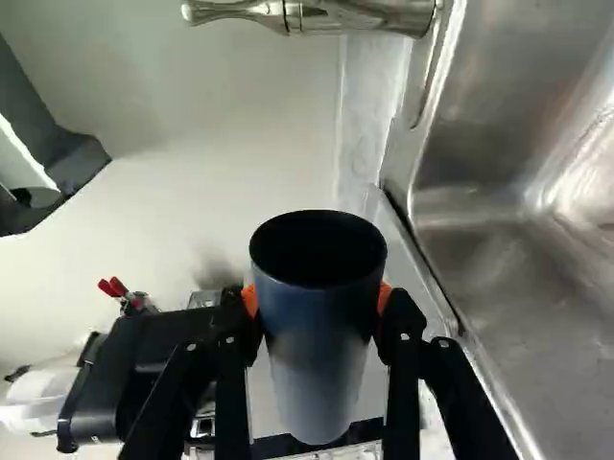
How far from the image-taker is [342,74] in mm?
364

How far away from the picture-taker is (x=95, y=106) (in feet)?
1.211

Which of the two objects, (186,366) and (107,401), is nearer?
(186,366)

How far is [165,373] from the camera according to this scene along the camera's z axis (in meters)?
0.106

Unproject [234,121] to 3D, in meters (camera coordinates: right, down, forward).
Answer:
(-0.146, -0.212, 0.412)

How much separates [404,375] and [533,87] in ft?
1.202

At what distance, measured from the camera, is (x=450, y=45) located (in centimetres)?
24.6

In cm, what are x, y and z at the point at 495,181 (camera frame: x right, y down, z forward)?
(27.7, -8.8, 35.2)

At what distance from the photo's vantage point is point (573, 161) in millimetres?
297

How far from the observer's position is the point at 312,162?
483 millimetres

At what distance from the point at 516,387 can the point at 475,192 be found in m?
0.267

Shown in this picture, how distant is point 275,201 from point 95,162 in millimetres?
328

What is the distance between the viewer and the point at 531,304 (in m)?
0.264

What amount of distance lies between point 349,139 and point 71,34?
443 mm

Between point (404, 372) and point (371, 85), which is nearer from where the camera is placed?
point (404, 372)

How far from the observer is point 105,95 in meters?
0.360

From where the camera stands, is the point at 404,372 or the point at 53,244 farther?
the point at 53,244

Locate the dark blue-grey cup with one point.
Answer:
(319, 330)
